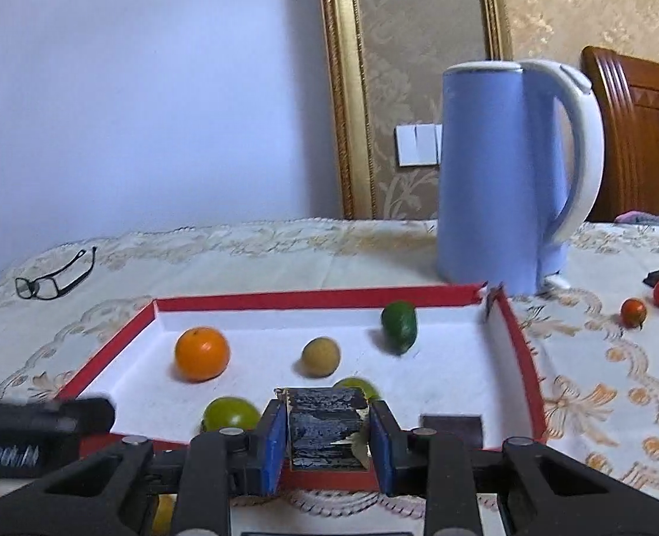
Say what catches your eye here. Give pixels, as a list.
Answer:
- small yellow fruit (164, 513)

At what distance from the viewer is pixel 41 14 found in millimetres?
889

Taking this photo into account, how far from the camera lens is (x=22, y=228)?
109.0 cm

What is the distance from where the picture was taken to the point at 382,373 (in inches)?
12.58

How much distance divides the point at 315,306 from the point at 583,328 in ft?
0.80

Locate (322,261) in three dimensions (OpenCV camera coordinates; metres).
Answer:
(-0.009, -0.008, 0.563)

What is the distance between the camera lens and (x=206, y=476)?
0.232ft

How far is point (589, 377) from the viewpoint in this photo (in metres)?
0.28

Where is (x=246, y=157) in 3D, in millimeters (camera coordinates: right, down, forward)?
(-202, -272, 1043)

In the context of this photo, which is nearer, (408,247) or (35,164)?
(408,247)

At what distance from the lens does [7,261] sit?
3.682 ft

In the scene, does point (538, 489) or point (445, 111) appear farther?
point (445, 111)

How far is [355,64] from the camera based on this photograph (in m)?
0.87

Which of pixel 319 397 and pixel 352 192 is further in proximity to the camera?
pixel 352 192

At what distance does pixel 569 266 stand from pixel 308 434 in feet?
1.54

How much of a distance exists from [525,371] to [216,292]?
0.36m

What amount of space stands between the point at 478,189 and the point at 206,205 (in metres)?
0.82

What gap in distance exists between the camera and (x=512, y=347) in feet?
0.97
